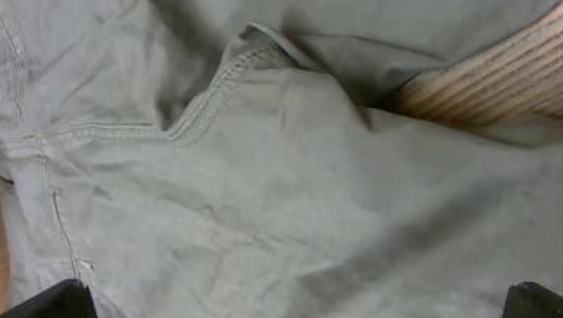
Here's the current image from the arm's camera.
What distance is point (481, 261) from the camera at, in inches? 8.7 inches
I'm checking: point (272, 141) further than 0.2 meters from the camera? Yes
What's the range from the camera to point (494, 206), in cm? 20.8 centimeters
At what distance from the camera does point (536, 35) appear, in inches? 7.3 inches
